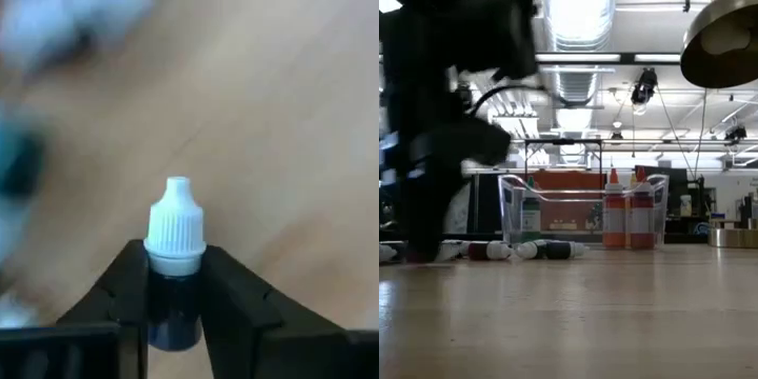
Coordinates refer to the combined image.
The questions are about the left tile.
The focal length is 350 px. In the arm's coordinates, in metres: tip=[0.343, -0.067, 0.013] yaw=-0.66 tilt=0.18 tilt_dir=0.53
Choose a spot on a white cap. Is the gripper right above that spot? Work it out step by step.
White cap: at (174, 227)
Going straight down, the gripper lands at: (177, 258)
Error right in the picture: about -0.004 m
Error up in the picture: about 0.015 m
Picture right, in the arm's axes = (cos(yaw), sin(yaw)) = (cos(-0.66), sin(-0.66)) = (0.790, -0.613)
Picture up, in the arm's axes = (-sin(yaw), cos(yaw)) = (0.613, 0.790)
Move = error right * picture right + error up * picture up = -0.004 * (0.790, -0.613) + 0.015 * (0.613, 0.790) = (0.006, 0.014) m
New position = tip + move = (0.343, -0.067) + (0.006, 0.014) = (0.349, -0.053) m
Distance to move = sqrt(0.006^2 + 0.014^2) = 0.015 m
Lined up (within 0.02 m)? 0.015 < 0.02, so yes
